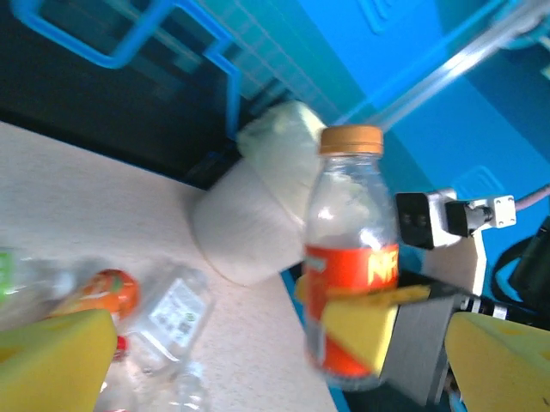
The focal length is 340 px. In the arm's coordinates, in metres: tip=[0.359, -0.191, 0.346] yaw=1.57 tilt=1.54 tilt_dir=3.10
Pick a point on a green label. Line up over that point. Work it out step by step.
Green label: at (6, 257)
Where the gripper would land: below the image
Error right in the image ~ -0.077 m
Error up in the image ~ 0.176 m
Image right, in the arm's axes = (cos(yaw), sin(yaw)) = (cos(1.57), sin(1.57)) = (0.001, 1.000)
Image up, in the arm's axes = (-sin(yaw), cos(yaw)) = (-1.000, 0.001)
Move = error right * image right + error up * image up = -0.077 * (0.001, 1.000) + 0.176 * (-1.000, 0.001) = (-0.176, -0.077) m
Goal = tip + move = (0.359, -0.191) + (-0.176, -0.077) = (0.183, -0.268) m
Distance to move = sqrt((-0.176)**2 + (-0.077)**2) = 0.192 m
Lined up to begin with (within 0.02 m)? 0.192 >= 0.02, so no
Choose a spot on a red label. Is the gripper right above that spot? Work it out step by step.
Red label: at (337, 272)
Where the gripper would land: below the image
Error right in the image ~ 0.061 m
Error up in the image ~ 0.083 m
Image right, in the arm's axes = (cos(yaw), sin(yaw)) = (cos(1.57), sin(1.57)) = (0.001, 1.000)
Image up, in the arm's axes = (-sin(yaw), cos(yaw)) = (-1.000, 0.001)
Move = error right * image right + error up * image up = 0.061 * (0.001, 1.000) + 0.083 * (-1.000, 0.001) = (-0.083, 0.061) m
Goal = tip + move = (0.359, -0.191) + (-0.083, 0.061) = (0.276, -0.130) m
Distance to move = sqrt((-0.083)**2 + 0.061**2) = 0.103 m
Lined up (within 0.02 m)? 0.103 >= 0.02, so no
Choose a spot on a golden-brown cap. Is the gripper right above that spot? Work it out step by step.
Golden-brown cap: at (339, 139)
Where the gripper would land: below the image
Error right in the image ~ 0.012 m
Error up in the image ~ 0.121 m
Image right, in the arm's axes = (cos(yaw), sin(yaw)) = (cos(1.57), sin(1.57)) = (0.001, 1.000)
Image up, in the arm's axes = (-sin(yaw), cos(yaw)) = (-1.000, 0.001)
Move = error right * image right + error up * image up = 0.012 * (0.001, 1.000) + 0.121 * (-1.000, 0.001) = (-0.121, 0.012) m
Goal = tip + move = (0.359, -0.191) + (-0.121, 0.012) = (0.238, -0.179) m
Distance to move = sqrt((-0.121)**2 + 0.012**2) = 0.122 m
Lined up (within 0.02 m)? 0.122 >= 0.02, so no
